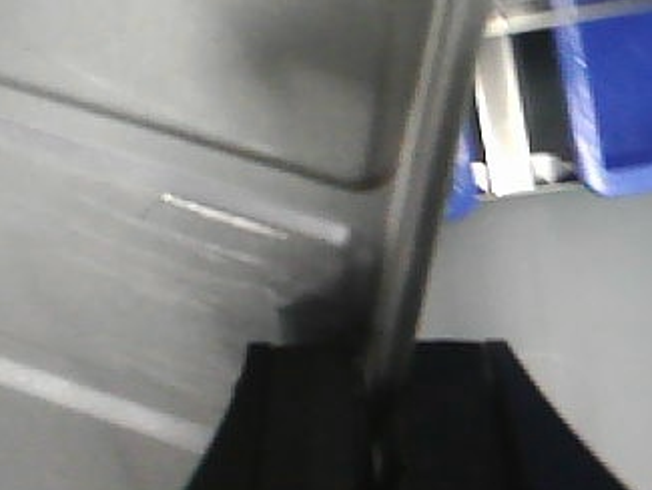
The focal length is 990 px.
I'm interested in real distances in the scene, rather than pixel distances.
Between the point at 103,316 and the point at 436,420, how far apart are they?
2.61 inches

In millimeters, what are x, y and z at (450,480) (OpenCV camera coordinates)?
(11, 21, 92)

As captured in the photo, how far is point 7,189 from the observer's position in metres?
0.15

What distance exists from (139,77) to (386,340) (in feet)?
0.17

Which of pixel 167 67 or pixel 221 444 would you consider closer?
pixel 221 444

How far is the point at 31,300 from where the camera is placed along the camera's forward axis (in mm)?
152

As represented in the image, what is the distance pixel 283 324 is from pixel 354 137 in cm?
2.7

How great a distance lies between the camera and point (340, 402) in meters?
0.10

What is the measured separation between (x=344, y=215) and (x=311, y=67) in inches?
0.78

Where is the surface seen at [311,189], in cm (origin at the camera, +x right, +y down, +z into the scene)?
(-0.2, -0.7, 13.1)

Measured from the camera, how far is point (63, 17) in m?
0.14

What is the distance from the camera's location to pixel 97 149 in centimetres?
14.2

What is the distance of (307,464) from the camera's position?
0.09m

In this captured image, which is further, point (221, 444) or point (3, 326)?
point (3, 326)

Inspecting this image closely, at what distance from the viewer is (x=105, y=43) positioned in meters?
0.14

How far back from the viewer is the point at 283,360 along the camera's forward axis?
0.359 ft

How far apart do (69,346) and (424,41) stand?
0.239ft

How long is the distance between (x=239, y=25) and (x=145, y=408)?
0.06m

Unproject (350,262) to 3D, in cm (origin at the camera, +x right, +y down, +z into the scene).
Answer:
(0.3, 0.2, 12.7)

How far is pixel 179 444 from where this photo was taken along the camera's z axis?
0.15 meters
